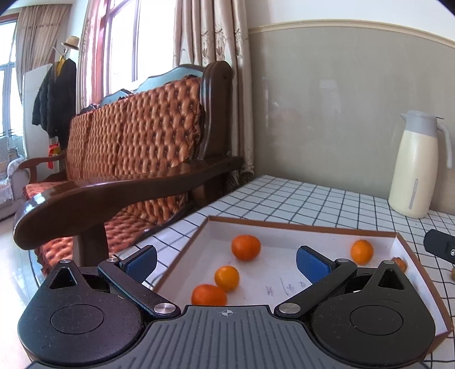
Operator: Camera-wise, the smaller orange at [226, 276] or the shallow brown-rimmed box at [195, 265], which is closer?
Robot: Closer: the smaller orange
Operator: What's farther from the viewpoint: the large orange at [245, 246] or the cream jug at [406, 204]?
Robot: The cream jug sits farther back.
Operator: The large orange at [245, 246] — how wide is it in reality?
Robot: I'd put it at 4.2 cm.
